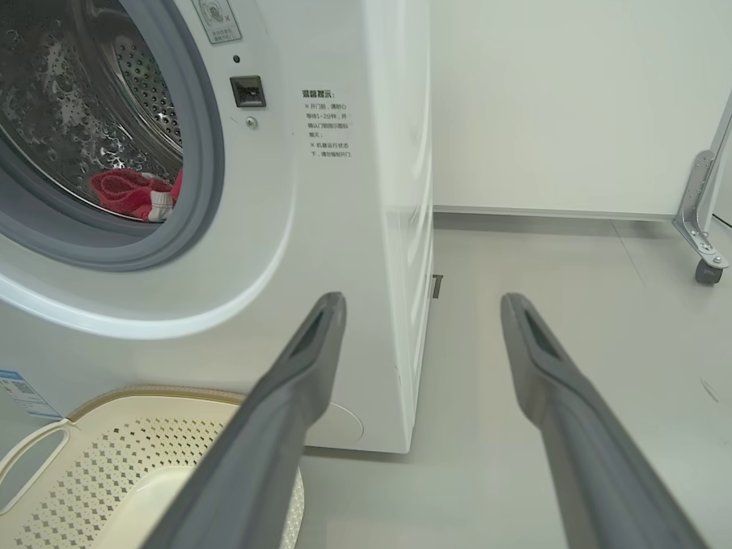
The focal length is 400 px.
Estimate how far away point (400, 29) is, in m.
0.323
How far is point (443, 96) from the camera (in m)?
0.789
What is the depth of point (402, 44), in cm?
32.4
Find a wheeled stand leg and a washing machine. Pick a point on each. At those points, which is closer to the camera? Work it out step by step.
Wheeled stand leg: at (711, 267), depth ≈ 75.4 cm
Washing machine: at (233, 87), depth ≈ 26.5 cm
Compare the depths: 26.5 < 75.4
Closer to the camera: washing machine
